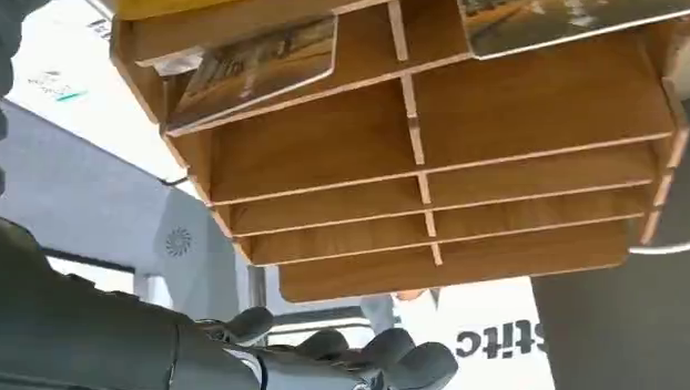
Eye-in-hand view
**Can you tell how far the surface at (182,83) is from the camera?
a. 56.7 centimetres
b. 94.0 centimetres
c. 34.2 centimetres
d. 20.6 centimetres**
d. 20.6 centimetres

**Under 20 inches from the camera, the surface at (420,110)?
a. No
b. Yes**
b. Yes

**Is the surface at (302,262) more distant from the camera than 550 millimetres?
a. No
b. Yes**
a. No

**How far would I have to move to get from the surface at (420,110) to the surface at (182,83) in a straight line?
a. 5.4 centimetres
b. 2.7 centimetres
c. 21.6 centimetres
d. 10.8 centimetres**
d. 10.8 centimetres

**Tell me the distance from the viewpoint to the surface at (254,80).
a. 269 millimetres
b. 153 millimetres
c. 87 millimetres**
b. 153 millimetres

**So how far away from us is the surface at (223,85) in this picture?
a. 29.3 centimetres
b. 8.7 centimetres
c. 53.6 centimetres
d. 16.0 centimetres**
d. 16.0 centimetres

